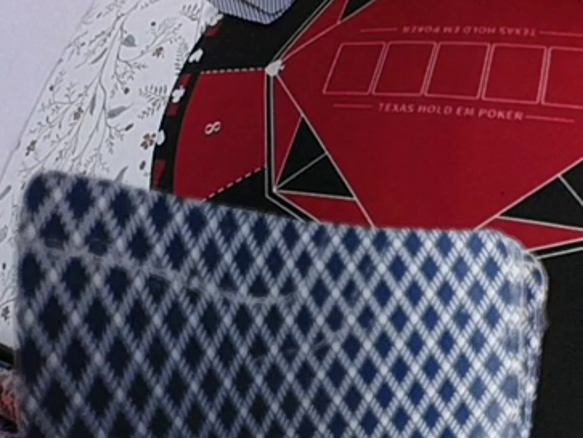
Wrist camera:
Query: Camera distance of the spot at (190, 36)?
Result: approx. 19.2 inches
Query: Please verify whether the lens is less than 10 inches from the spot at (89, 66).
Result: no
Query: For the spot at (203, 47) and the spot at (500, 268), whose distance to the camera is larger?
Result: the spot at (203, 47)
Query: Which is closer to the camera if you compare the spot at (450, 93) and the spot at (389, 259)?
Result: the spot at (389, 259)
